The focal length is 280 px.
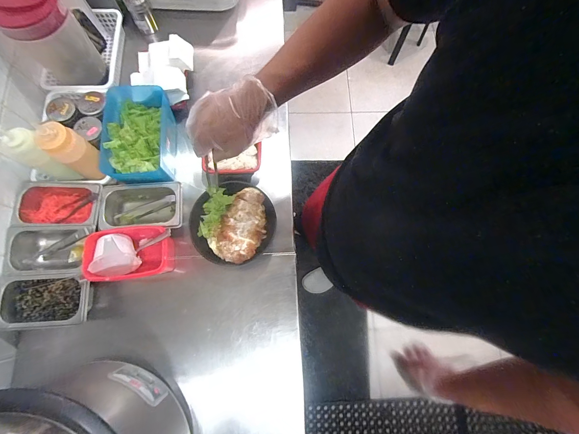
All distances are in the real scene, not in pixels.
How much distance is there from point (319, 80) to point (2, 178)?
748 mm

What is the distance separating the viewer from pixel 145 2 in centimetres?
75.8

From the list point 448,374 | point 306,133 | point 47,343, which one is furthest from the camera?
point 306,133

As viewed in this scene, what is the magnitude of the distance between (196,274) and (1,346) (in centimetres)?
39.5

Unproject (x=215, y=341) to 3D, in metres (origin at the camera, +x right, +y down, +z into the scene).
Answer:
(-0.159, 0.268, 0.605)

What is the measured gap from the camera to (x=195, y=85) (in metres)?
0.783

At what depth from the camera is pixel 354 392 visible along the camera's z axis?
53.10 inches

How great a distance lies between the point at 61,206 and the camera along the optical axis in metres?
0.649

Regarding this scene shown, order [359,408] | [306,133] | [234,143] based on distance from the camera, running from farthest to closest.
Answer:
[306,133] → [359,408] → [234,143]

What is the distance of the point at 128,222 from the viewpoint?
0.642 metres

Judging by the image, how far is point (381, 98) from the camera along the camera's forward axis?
1.714 meters

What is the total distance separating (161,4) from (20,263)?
2.505 ft

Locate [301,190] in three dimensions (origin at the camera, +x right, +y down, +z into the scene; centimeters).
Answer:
(6.9, -14.8, 155.6)

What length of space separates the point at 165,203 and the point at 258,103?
34.7 cm

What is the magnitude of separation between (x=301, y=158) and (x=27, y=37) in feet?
4.174

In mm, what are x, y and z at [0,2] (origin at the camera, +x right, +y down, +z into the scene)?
(-558, -414, 541)

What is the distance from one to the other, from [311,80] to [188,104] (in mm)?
442

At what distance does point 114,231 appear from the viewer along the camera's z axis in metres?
0.589

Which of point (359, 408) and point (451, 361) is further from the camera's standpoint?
point (359, 408)

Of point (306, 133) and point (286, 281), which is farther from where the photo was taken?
point (306, 133)

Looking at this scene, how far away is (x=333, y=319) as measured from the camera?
1439mm

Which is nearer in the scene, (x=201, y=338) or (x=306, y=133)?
(x=201, y=338)

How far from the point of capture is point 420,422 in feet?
4.409
